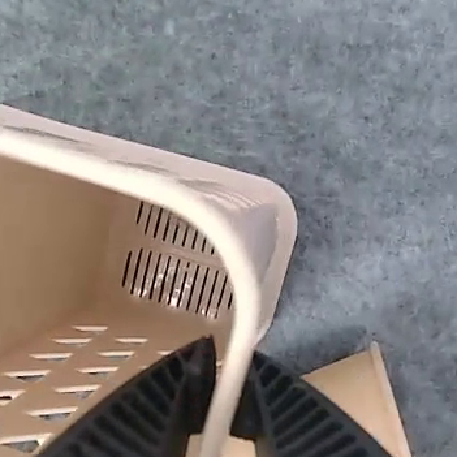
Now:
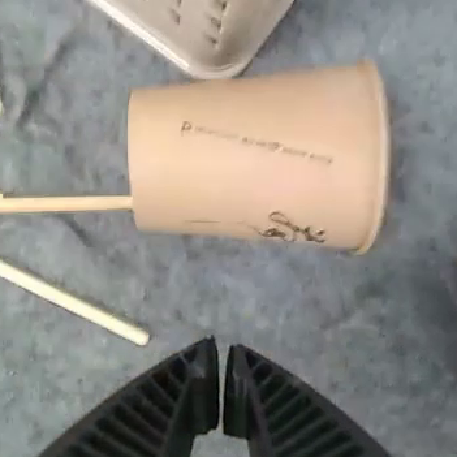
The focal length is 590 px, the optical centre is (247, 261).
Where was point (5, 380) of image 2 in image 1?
out of view
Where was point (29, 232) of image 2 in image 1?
out of view
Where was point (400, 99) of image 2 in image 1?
[437, 305]
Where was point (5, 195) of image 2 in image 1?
out of view
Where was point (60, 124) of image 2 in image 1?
hidden
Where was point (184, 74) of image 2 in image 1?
hidden
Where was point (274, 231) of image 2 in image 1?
out of view
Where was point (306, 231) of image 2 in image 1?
out of view
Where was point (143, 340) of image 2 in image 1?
out of view
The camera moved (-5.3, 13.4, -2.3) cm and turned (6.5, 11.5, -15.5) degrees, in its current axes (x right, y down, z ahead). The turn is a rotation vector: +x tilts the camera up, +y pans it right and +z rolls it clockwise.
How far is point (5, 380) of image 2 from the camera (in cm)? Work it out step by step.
In image 1: out of view, so can't triangulate
Estimated depth ~ 23.8 cm
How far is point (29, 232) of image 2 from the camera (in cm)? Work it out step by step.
In image 1: out of view, so can't triangulate
Estimated depth ~ 24.2 cm
